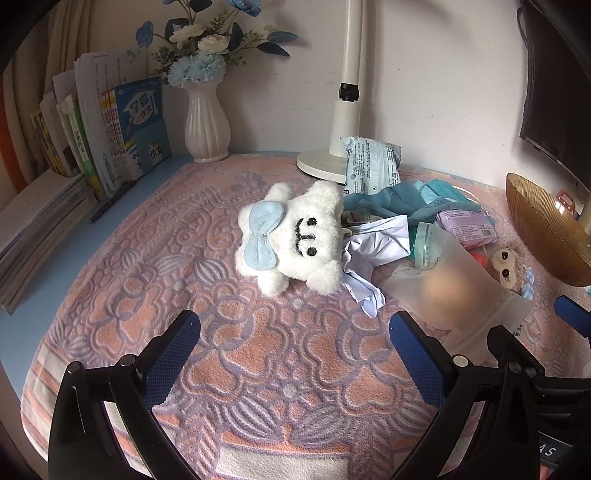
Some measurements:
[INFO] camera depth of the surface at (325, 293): 5.7 in
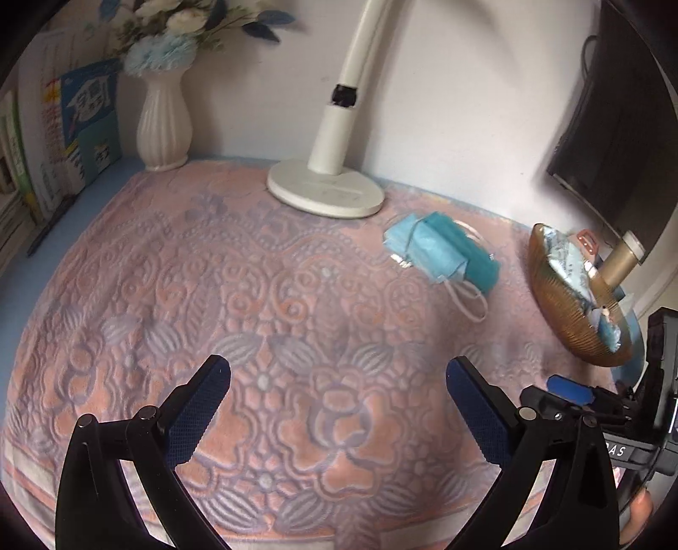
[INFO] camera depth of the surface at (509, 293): 11.2 in
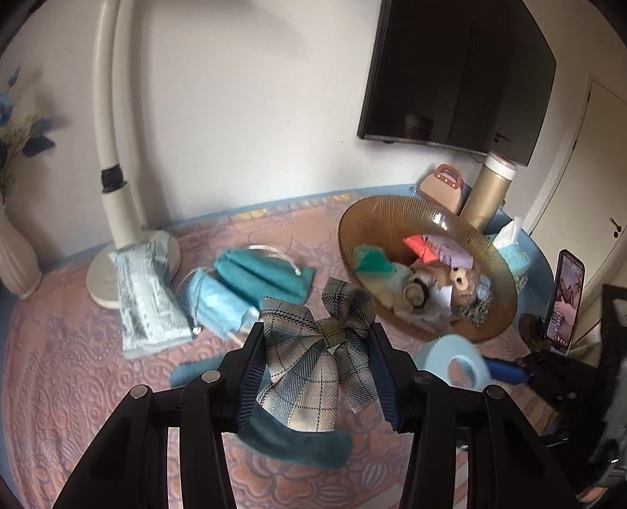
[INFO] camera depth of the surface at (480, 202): 16.3 in
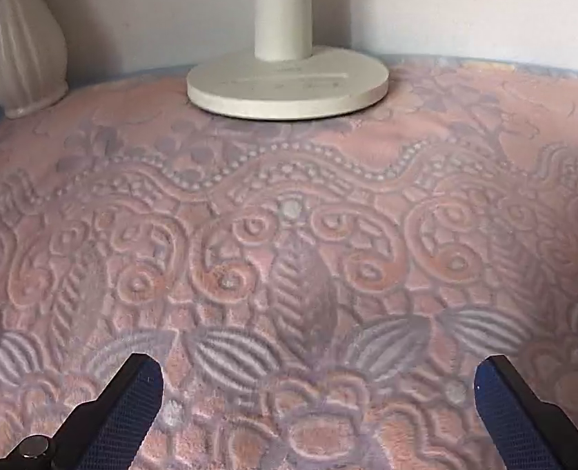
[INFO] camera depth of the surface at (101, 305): 6.6 in
